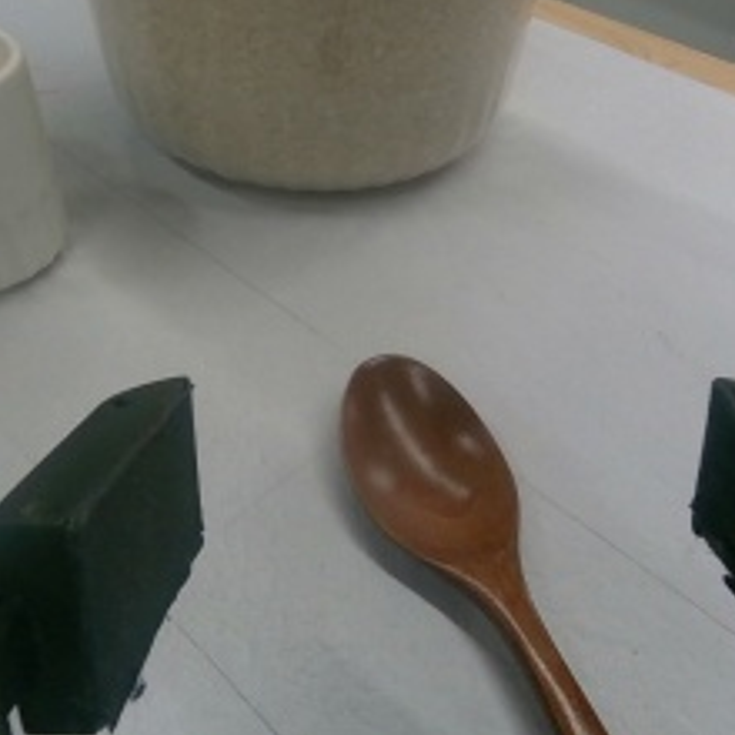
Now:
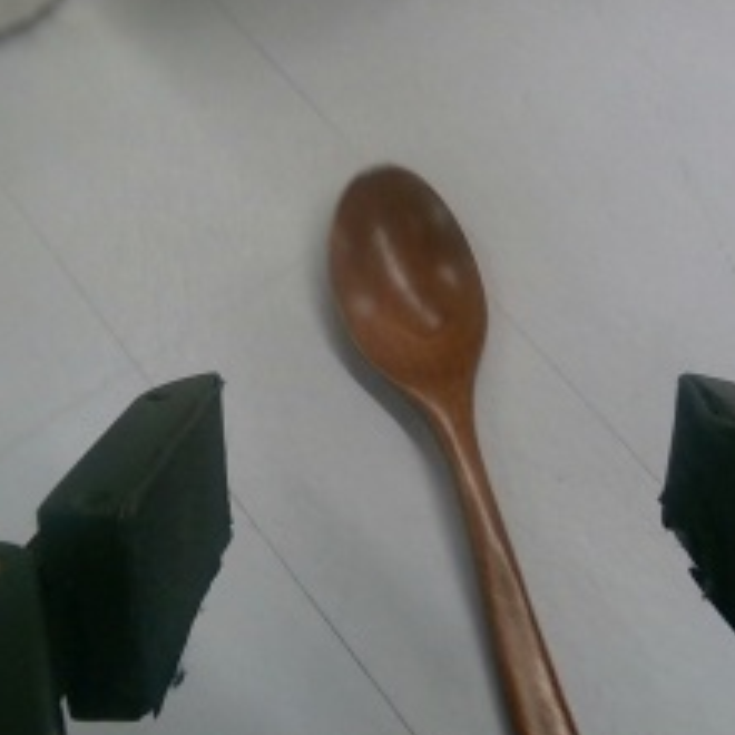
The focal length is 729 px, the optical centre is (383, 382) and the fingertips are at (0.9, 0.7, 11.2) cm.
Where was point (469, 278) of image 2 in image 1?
[490, 447]
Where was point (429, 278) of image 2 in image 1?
[448, 449]
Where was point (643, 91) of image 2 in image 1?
[606, 282]
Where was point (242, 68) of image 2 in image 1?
[232, 299]
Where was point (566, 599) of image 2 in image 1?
out of view
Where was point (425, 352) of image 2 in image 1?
[460, 531]
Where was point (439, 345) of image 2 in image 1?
[472, 523]
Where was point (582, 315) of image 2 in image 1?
[610, 478]
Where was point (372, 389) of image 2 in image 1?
[408, 579]
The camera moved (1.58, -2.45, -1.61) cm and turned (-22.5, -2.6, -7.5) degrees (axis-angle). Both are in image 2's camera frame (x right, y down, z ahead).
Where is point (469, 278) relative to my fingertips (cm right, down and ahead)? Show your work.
In image 1: (490, 447)
Lens distortion: small
Without the rotation = (490, 447) rotated by (22.5, 2.6, 7.5) degrees = (539, 170)
Parallax in y = 170 - 278 = -108 px
Pixels from centre = 170 - 382 = -212 px
Depth = (focal length * move down - pixels from centre * move ahead) / parallax = (729 * (-2.45) - (-212) * (-1.61)) / (-108) = (-1786.05 - 341.32) / (-108) = -2127.37 / (-108) = 19.7 cm
Right of the camera = (x - centre x) * depth / focal length = (469 - 383) * 19.7 / 729 = 2.3 cm
Down from the camera = (y - centre y) * depth / focal length = (278 - 382) * 19.7 / 729 = -2.8 cm
From the fingertips = (right, down, depth) - fingertips = (2.3, -2.8, 19.7) - (0.9, 0.7, 11.2) = (1.4, -3.5, 8.5) cm
Is that point where the fingertips would close? no
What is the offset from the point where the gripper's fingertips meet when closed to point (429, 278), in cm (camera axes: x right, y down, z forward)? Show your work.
In image 1: (448, 449)
Lens distortion: small
Without the rotation = (448, 449) rotated by (22.5, 2.6, 7.5) degrees = (495, 167)
Parallax in y = 167 - 278 = -111 px
Pixels from centre = 167 - 382 = -215 px
Depth = (focal length * move down - pixels from centre * move ahead) / parallax = (729 * (-2.45) - (-215) * (-1.61)) / (-111) = (-1786.05 - 346.15) / (-111) = -2132.2 / (-111) = 19.2 cm
Right of the camera = (x - centre x) * depth / focal length = (429 - 383) * 19.2 / 729 = 1.2 cm
Down from the camera = (y - centre y) * depth / focal length = (278 - 382) * 19.2 / 729 = -2.7 cm
From the fingertips = (right, down, depth) - fingertips = (1.2, -2.7, 19.2) - (0.9, 0.7, 11.2) = (0.3, -3.4, 8.0) cm
Is that point where the fingertips would close? no
